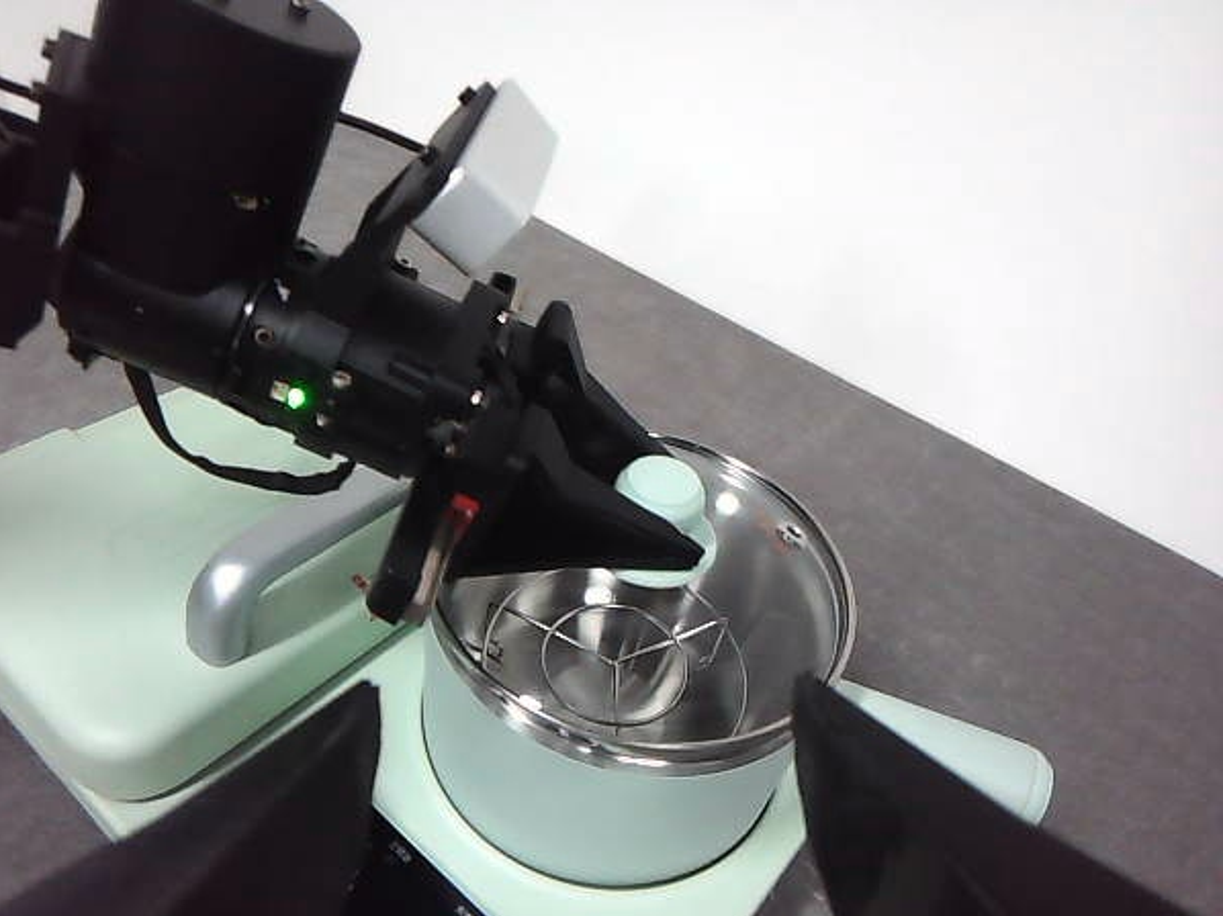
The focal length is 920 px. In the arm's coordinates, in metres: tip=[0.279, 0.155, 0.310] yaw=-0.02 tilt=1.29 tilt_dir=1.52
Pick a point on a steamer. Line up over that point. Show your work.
Steamer: pixel (569, 786)
Going straight down, the gripper lands: below the image
Error right in the image: about 0.013 m
Error up in the image: about 0.099 m
Image right, in the arm's axes = (cos(yaw), sin(yaw)) = (cos(-0.02), sin(-0.02)) = (1.000, -0.020)
Image up, in the arm's axes = (-sin(yaw), cos(yaw)) = (0.020, 1.000)
Move = error right * image right + error up * image up = 0.013 * (1.000, -0.020) + 0.099 * (0.020, 1.000) = (0.015, 0.099) m
New position = tip + move = (0.279, 0.155) + (0.015, 0.099) = (0.294, 0.254) m
Length of the move = sqrt(0.015^2 + 0.099^2) = 0.100 m
Lined up before the move (within 0.02 m)? 0.100 >= 0.02, so no
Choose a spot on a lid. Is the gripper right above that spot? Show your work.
Lid: pixel (808, 536)
Going straight down, the gripper lands: below the image
Error right in the image: about 0.101 m
Error up in the image: about 0.196 m
Image right, in the arm's axes = (cos(yaw), sin(yaw)) = (cos(-0.02), sin(-0.02)) = (1.000, -0.020)
Image up, in the arm's axes = (-sin(yaw), cos(yaw)) = (0.020, 1.000)
Move = error right * image right + error up * image up = 0.101 * (1.000, -0.020) + 0.196 * (0.020, 1.000) = (0.105, 0.194) m
New position = tip + move = (0.279, 0.155) + (0.105, 0.194) = (0.384, 0.349) m
Length of the move = sqrt(0.105^2 + 0.194^2) = 0.221 m
Lined up (within 0.02 m)? 0.221 >= 0.02, so no
